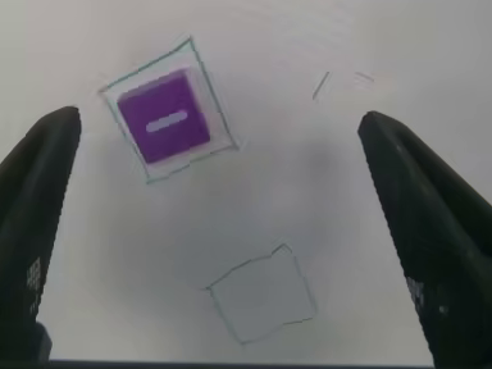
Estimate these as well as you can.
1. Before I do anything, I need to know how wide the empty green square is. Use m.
About 0.05 metres
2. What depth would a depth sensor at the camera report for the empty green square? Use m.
About 0.22 metres
